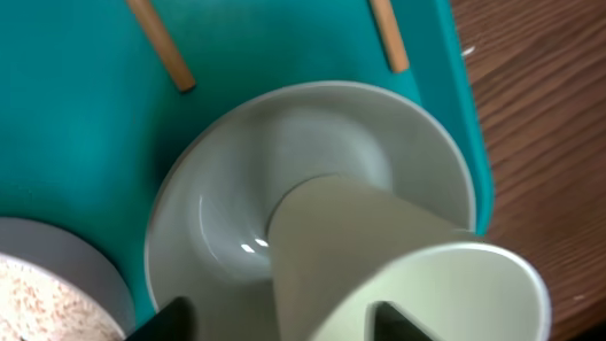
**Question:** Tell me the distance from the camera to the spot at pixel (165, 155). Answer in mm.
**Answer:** ~155 mm

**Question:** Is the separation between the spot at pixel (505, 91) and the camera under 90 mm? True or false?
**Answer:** false

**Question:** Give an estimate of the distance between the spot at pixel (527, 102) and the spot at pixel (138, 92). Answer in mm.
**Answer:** ~185 mm

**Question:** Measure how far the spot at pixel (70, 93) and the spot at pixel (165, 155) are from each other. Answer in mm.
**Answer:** ~43 mm

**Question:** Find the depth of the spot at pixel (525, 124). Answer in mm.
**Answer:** ~198 mm

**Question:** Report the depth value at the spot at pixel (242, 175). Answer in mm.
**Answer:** ~160 mm

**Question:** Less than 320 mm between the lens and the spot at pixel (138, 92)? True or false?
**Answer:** true

